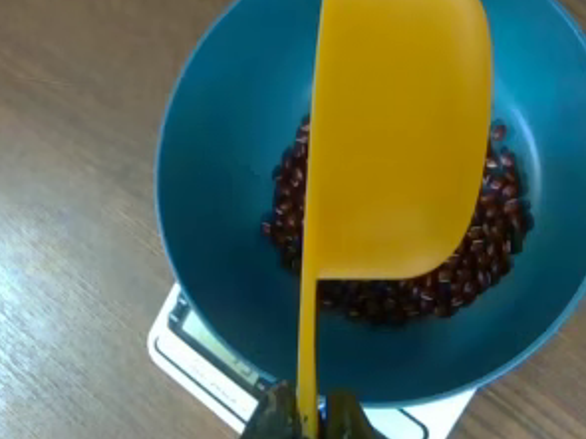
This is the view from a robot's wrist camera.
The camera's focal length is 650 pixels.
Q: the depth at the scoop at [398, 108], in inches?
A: approximately 4.0 inches
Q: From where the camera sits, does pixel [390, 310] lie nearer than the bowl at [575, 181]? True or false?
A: false
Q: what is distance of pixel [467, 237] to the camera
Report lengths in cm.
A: approximately 27.0 centimetres
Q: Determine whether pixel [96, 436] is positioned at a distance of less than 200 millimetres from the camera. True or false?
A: false
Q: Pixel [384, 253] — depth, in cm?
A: approximately 10.7 centimetres
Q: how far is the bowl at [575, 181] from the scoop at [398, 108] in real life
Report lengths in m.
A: approximately 0.155 metres
